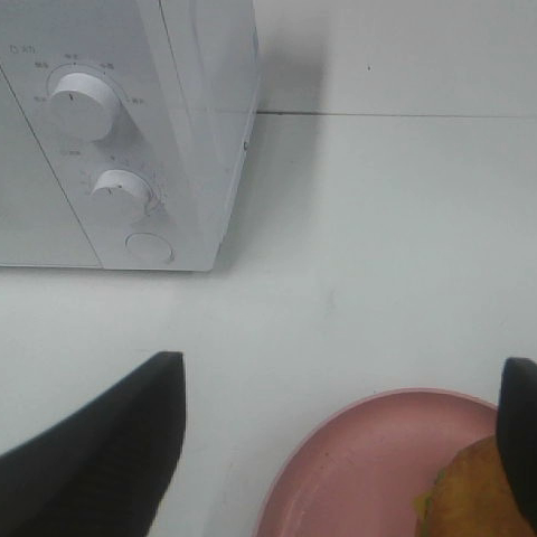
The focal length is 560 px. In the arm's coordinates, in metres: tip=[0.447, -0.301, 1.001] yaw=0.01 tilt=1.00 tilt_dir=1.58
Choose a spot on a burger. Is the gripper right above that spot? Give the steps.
Burger: at (467, 495)
Where the gripper would land: below the picture
Error right in the picture ≈ 0.064 m
Error up in the picture ≈ 0.019 m
Picture right, in the arm's axes = (cos(yaw), sin(yaw)) = (cos(0.01), sin(0.01)) = (1.000, 0.010)
Picture up, in the arm's axes = (-sin(yaw), cos(yaw)) = (-0.010, 1.000)
Move = error right * picture right + error up * picture up = 0.064 * (1.000, 0.010) + 0.019 * (-0.010, 1.000) = (0.064, 0.020) m
New position = tip + move = (0.447, -0.301) + (0.064, 0.020) = (0.511, -0.281) m
Distance to move = sqrt(0.064^2 + 0.020^2) = 0.067 m
Lined up (within 0.02 m)? 0.067 >= 0.02, so no
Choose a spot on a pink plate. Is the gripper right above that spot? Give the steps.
Pink plate: at (348, 476)
Where the gripper would land: below the picture
Error right in the picture ≈ 0.009 m
Error up in the picture ≈ 0.050 m
Picture right, in the arm's axes = (cos(yaw), sin(yaw)) = (cos(0.01), sin(0.01)) = (1.000, 0.010)
Picture up, in the arm's axes = (-sin(yaw), cos(yaw)) = (-0.010, 1.000)
Move = error right * picture right + error up * picture up = 0.009 * (1.000, 0.010) + 0.050 * (-0.010, 1.000) = (0.008, 0.050) m
New position = tip + move = (0.447, -0.301) + (0.008, 0.050) = (0.455, -0.251) m
Distance to move = sqrt(0.008^2 + 0.050^2) = 0.051 m
Lined up (within 0.02 m)? 0.051 >= 0.02, so no
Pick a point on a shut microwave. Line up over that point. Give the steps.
Shut microwave: at (123, 145)
Where the gripper would land: below the picture
Error right in the picture ≈ -0.139 m
Error up in the picture ≈ 0.225 m
Picture right, in the arm's axes = (cos(yaw), sin(yaw)) = (cos(0.01), sin(0.01)) = (1.000, 0.010)
Picture up, in the arm's axes = (-sin(yaw), cos(yaw)) = (-0.010, 1.000)
Move = error right * picture right + error up * picture up = -0.139 * (1.000, 0.010) + 0.225 * (-0.010, 1.000) = (-0.141, 0.224) m
New position = tip + move = (0.447, -0.301) + (-0.141, 0.224) = (0.306, -0.077) m
Distance to move = sqrt((-0.141)^2 + 0.224^2) = 0.265 m
Already lined up (within 0.02 m)? 0.265 >= 0.02, so no
